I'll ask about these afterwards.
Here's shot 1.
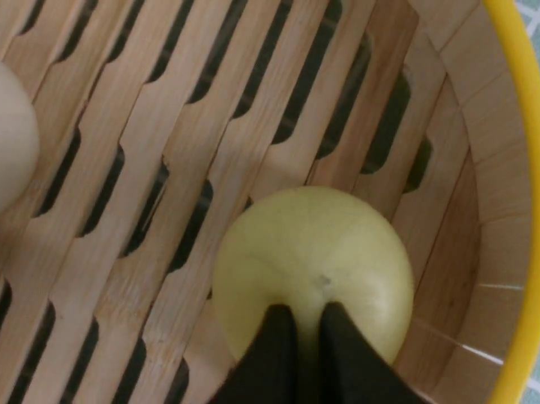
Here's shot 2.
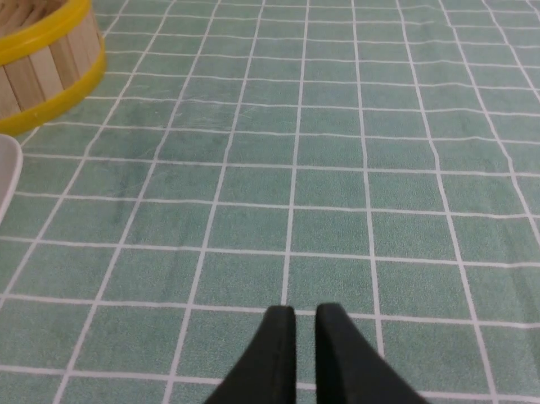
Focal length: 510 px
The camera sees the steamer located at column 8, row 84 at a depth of 36.4 centimeters.
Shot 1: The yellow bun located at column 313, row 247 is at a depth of 12.1 centimeters.
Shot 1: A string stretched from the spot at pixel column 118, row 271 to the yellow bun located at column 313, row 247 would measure 7.2 centimeters.
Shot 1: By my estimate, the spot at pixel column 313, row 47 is 17.2 centimeters from the camera.
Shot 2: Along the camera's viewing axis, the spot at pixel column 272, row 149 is 36.2 centimeters out.
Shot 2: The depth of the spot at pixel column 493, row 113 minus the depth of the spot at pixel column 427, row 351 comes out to 14.7 centimeters.
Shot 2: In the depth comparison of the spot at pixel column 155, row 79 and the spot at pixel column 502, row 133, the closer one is the spot at pixel column 502, row 133.
